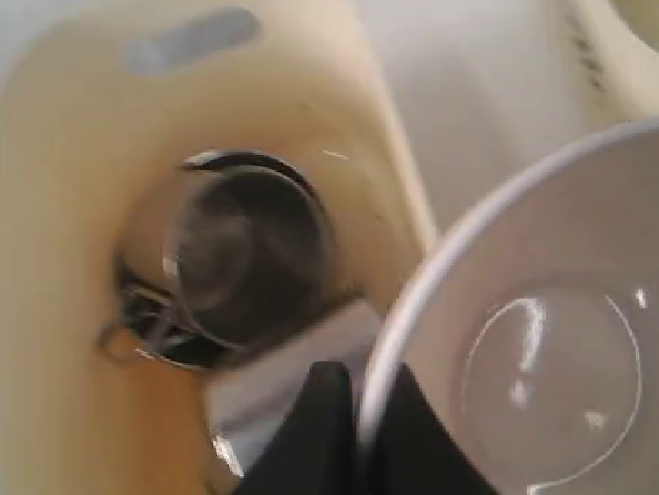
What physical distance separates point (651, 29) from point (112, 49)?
31.3cm

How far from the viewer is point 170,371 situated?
15.57 inches

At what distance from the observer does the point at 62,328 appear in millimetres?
317

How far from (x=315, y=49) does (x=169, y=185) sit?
11.9cm

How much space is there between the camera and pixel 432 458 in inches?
3.38

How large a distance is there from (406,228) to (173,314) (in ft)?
0.46

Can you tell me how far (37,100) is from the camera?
0.34 metres

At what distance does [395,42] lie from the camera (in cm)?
47.7

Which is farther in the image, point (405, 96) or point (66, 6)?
point (66, 6)

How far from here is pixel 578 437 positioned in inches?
6.24

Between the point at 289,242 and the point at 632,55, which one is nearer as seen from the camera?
the point at 632,55

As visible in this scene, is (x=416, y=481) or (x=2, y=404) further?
(x=2, y=404)

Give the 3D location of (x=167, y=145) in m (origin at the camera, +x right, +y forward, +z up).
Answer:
(-0.096, 0.422, 0.061)

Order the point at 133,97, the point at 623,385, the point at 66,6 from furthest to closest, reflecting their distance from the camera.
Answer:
the point at 66,6
the point at 133,97
the point at 623,385

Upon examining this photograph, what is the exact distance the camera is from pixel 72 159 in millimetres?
353

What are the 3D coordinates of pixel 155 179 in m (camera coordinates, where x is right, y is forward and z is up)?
(-0.104, 0.424, 0.041)

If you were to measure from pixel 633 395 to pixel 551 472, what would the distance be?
2.5 centimetres

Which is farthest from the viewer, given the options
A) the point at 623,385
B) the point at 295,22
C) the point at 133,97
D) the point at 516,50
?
the point at 516,50

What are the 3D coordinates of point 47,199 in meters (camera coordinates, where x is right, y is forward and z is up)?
(-0.130, 0.332, 0.022)

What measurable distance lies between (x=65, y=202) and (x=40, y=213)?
0.064 feet

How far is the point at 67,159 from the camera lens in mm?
350

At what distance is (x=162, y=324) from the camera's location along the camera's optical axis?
1.190ft

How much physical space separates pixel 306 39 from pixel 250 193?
3.64 inches
